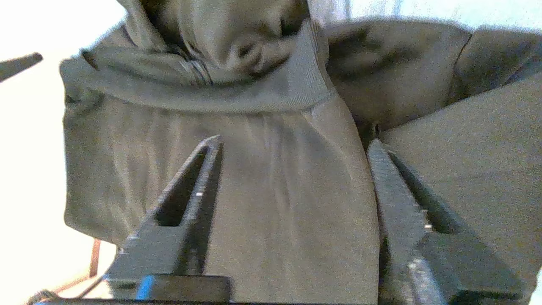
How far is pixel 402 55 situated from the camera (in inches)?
8.48

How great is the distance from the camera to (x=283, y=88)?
0.218 metres

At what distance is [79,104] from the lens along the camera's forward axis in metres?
0.393

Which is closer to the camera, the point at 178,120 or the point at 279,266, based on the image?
the point at 279,266

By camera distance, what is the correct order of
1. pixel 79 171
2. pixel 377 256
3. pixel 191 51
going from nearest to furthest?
pixel 377 256, pixel 191 51, pixel 79 171

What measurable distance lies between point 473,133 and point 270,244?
175mm

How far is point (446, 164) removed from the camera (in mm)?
176

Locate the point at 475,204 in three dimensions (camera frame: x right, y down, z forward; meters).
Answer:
(0.127, 0.032, 0.169)

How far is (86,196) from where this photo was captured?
1.374 feet

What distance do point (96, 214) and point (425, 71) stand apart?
468 mm

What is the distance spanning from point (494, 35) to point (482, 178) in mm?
105

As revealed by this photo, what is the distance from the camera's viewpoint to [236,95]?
0.866 feet

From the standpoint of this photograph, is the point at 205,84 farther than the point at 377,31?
Yes

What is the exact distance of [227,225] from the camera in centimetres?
27.2

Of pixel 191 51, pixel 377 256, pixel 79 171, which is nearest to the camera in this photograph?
pixel 377 256

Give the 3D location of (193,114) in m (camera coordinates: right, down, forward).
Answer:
(-0.094, -0.046, 0.324)

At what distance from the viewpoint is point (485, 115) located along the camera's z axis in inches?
6.27

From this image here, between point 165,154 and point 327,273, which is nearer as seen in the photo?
point 327,273

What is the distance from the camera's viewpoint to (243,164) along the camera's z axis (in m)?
0.274

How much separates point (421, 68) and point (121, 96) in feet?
1.133

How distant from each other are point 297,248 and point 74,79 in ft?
1.308

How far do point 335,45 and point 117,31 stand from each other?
0.290m

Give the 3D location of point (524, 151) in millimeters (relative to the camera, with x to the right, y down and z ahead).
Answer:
(142, -1, 153)
